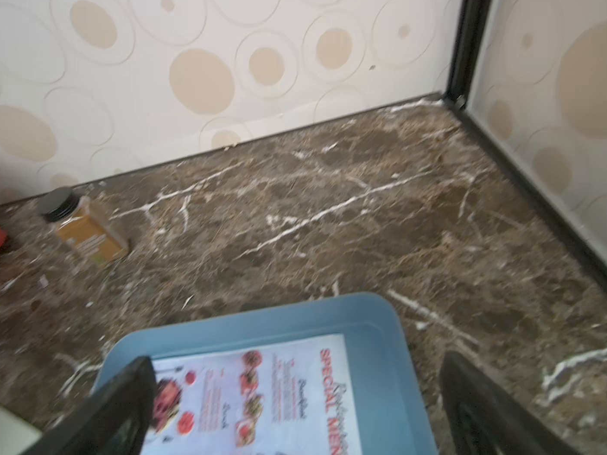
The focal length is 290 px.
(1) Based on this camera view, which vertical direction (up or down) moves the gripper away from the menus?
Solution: Up.
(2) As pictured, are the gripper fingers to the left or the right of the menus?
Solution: Right.
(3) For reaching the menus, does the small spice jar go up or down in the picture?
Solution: Down.
